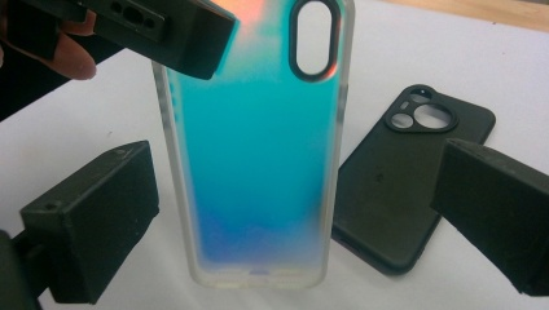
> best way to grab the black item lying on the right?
grip gently by its side edges, don't squeeze hard
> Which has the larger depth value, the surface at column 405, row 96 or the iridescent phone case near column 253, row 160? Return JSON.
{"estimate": "surface at column 405, row 96"}
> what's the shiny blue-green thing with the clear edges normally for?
protecting a phone
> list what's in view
An iridescent phone case with clear edges, a black phone case, dark gripper parts and some fingertips, with a white surface behind.
